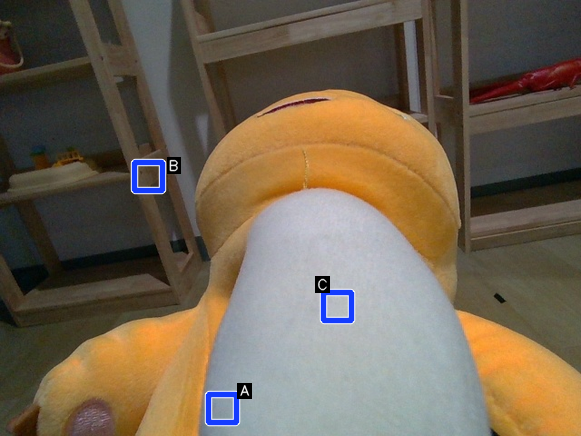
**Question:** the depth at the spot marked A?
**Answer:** ~2.7 in.

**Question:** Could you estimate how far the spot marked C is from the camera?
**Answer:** ~2.9 in.

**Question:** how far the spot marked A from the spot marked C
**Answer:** ~1.2 in.

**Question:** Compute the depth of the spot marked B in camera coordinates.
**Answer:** ~40.7 in.

